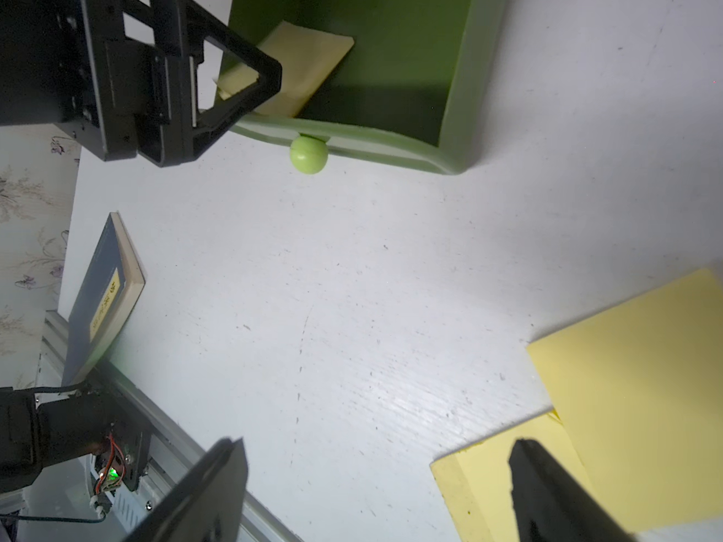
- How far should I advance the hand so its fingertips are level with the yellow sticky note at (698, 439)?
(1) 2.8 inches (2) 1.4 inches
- (2) 1.4 inches
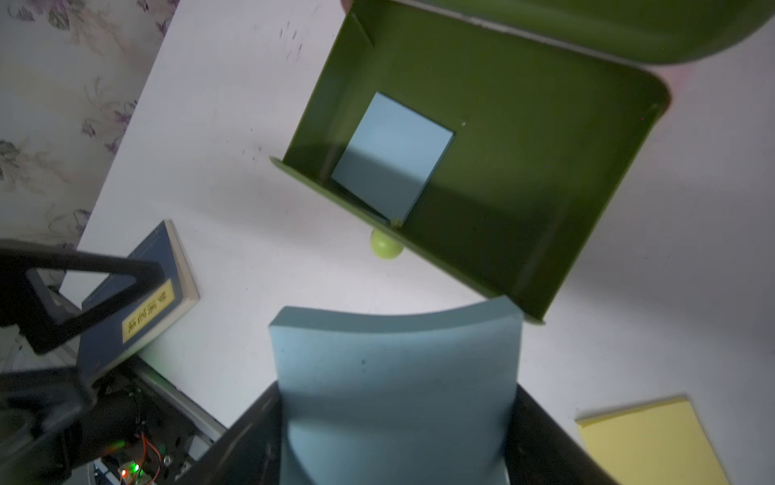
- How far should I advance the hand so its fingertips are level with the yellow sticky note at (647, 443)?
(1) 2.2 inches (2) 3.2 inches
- (1) 2.2 inches
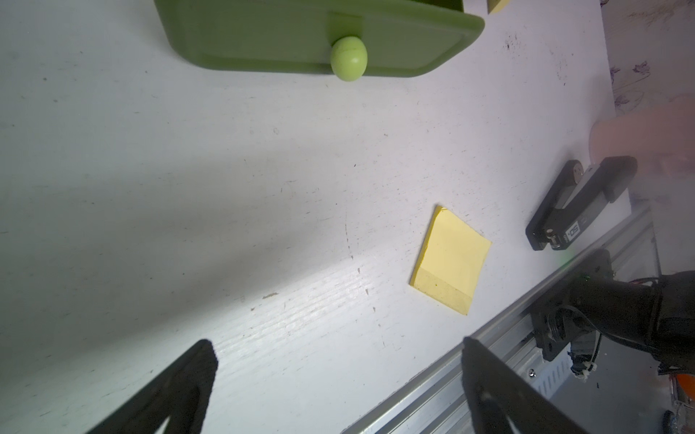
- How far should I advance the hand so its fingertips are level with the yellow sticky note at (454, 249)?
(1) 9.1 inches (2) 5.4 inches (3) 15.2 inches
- (2) 5.4 inches
